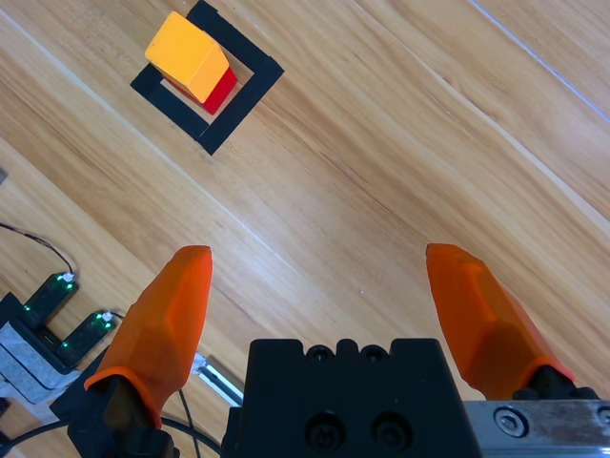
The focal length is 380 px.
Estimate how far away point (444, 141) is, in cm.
33.6
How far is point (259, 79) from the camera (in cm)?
34.1
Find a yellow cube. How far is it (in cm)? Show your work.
Position in the image: (183, 52)
Opposite edges: (171, 80), (205, 32)
Span in the image = sqrt((205 - 171)**2 + (80 - 32)**2) = 59 px
Physical span ~ 4.1 cm
Depth = focal length * physical span / span in the image = 380 * 4.1 / 59 = 26.4 cm
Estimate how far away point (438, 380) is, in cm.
7.3
